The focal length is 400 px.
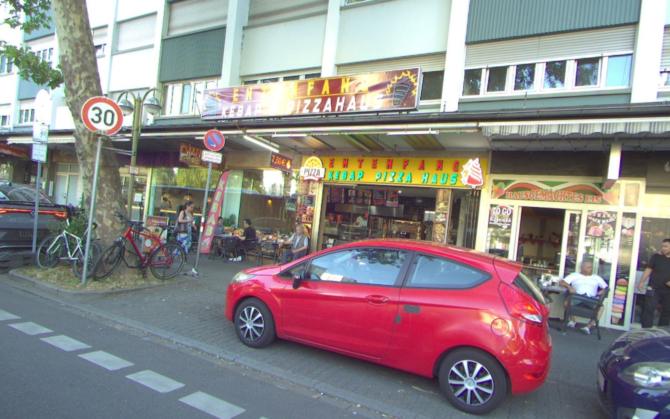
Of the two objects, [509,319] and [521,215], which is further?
[521,215]

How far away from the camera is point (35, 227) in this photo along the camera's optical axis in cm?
753

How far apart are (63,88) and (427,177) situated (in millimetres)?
7550

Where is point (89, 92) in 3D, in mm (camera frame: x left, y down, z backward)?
(4027, -1831, -6525)

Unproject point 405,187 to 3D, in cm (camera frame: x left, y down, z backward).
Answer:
(-180, -53, -1026)

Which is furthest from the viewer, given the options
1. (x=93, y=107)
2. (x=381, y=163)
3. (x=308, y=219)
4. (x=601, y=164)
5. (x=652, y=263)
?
(x=308, y=219)

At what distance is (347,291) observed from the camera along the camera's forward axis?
418 cm

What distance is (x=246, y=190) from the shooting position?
13.2m

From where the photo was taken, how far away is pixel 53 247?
7177mm

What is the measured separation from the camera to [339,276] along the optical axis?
15.0 ft

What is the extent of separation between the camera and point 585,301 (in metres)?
6.96

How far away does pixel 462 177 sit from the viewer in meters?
9.42

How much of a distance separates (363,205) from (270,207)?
3438mm

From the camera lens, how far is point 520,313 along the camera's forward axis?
11.6ft

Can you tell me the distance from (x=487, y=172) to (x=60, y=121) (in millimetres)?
14618

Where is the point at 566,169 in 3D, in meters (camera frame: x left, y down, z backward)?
(-4.78, -0.80, -8.46)

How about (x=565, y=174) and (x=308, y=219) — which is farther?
(x=308, y=219)

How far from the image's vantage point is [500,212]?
900cm

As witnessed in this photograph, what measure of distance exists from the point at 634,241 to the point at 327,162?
707cm

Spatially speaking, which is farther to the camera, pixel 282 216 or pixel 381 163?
pixel 282 216

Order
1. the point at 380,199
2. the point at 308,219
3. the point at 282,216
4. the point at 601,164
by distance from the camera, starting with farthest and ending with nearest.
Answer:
the point at 282,216 > the point at 380,199 > the point at 308,219 > the point at 601,164

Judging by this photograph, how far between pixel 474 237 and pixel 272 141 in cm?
571

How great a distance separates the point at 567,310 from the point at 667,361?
4.81 meters
